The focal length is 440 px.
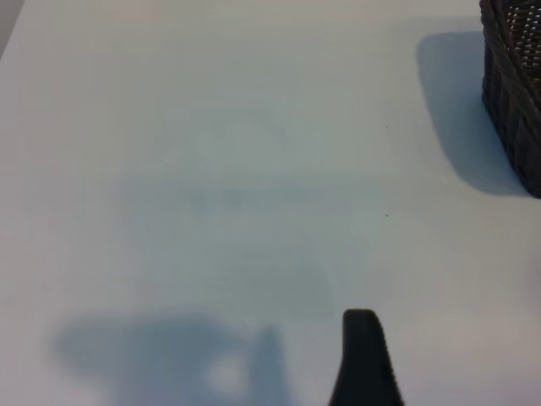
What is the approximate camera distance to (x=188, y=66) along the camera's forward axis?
0.517 meters

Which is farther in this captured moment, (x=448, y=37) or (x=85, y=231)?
(x=448, y=37)

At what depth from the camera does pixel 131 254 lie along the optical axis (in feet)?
1.215

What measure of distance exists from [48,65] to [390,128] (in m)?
0.399

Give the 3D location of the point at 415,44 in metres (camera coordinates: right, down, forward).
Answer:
(0.175, -0.185, 0.552)

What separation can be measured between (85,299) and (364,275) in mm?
223

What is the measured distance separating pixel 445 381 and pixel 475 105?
0.309m

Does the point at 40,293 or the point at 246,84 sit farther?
the point at 246,84

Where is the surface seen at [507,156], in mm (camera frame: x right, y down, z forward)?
(231, -35, 439)

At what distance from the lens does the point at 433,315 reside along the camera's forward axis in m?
0.340

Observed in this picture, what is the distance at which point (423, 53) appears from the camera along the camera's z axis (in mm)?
541

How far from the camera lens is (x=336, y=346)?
325 mm

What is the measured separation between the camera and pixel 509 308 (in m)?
0.345

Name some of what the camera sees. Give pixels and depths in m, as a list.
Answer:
- basket (514, 94): 0.349 m

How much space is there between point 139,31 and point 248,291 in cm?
37.8

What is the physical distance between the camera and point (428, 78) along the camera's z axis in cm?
51.4

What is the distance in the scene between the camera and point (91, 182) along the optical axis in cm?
41.5
